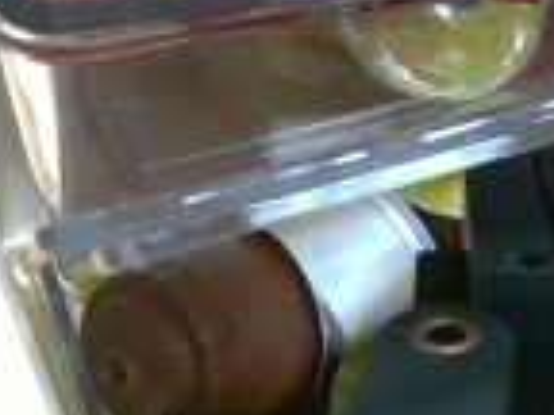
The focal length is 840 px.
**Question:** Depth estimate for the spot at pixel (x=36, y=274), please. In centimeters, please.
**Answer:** I'd estimate 14.6 cm.

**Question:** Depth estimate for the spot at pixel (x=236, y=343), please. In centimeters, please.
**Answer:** I'd estimate 17.8 cm.

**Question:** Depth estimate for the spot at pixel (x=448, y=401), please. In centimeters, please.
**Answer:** I'd estimate 6.7 cm.

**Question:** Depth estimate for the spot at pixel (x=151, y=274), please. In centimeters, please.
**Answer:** I'd estimate 18.1 cm.

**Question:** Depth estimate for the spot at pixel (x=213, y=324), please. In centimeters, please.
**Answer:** I'd estimate 17.7 cm.

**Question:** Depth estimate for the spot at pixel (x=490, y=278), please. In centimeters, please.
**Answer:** I'd estimate 8.4 cm.

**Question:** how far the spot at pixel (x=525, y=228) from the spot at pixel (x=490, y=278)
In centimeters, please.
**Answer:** I'd say 1.1 cm.

